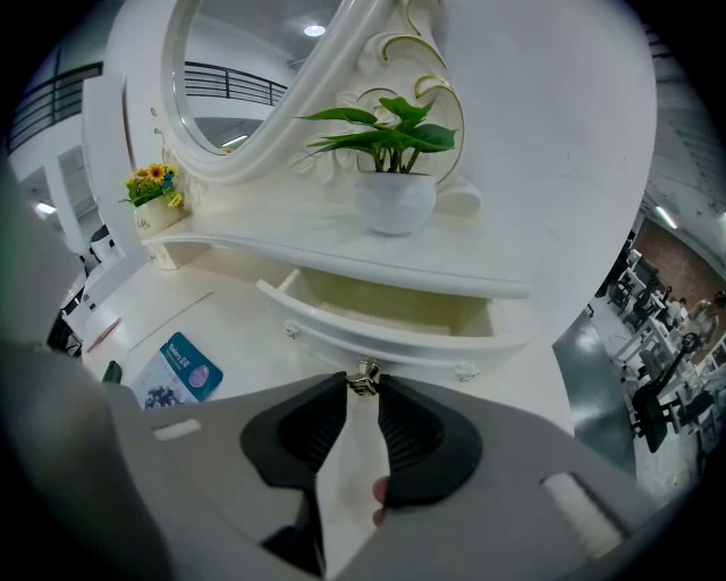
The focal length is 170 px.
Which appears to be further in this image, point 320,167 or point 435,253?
point 320,167

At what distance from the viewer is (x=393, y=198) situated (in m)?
0.10

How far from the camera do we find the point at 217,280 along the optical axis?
23.7 cm

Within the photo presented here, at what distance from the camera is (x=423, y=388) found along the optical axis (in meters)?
0.08

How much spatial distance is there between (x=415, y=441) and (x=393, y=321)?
100 mm

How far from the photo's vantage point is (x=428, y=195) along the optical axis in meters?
0.10

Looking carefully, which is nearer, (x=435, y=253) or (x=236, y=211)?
(x=435, y=253)

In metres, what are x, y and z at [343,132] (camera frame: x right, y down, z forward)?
(-0.022, -0.176, 0.151)

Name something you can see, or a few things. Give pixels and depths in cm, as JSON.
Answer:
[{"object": "potted plant", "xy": [391, 171], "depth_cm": 9.6}, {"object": "small drawer", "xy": [385, 322], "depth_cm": 15.4}]

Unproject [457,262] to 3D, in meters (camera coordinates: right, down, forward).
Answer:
(0.059, -0.017, 0.099)

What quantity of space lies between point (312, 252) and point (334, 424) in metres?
0.11

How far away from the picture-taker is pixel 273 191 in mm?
221

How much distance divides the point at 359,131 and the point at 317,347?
0.21 m

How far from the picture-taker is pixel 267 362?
14.0 cm

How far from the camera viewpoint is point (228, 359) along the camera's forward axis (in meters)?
0.14

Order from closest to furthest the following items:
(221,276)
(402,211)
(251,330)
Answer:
1. (402,211)
2. (251,330)
3. (221,276)

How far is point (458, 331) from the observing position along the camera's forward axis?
13.6cm

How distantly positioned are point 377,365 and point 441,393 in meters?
0.04
